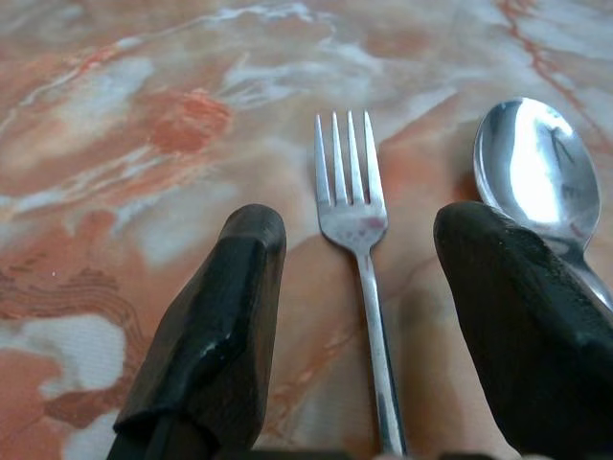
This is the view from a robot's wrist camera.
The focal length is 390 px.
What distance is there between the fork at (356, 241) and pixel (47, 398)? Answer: 10.1 cm
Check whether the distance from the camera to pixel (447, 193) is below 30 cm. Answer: yes
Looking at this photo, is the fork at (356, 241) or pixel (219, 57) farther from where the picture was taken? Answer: pixel (219, 57)
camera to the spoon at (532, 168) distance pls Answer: 13.2 cm
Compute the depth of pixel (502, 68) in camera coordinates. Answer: 19.4 cm
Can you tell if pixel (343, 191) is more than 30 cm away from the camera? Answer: no
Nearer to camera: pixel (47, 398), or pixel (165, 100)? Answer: pixel (47, 398)
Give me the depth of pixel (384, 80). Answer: 19.0 cm
